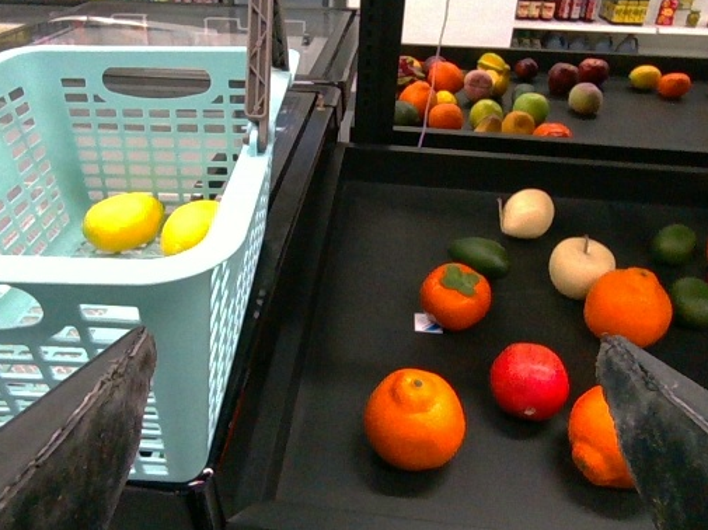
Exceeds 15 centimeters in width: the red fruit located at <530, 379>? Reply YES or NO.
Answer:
NO
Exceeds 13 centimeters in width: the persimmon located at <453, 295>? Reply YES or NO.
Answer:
NO
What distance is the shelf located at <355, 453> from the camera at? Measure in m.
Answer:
Roughly 0.542 meters.
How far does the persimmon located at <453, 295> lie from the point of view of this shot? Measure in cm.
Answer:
That's 67.8 centimeters.
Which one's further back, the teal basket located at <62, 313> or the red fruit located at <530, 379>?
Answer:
The red fruit, by depth.
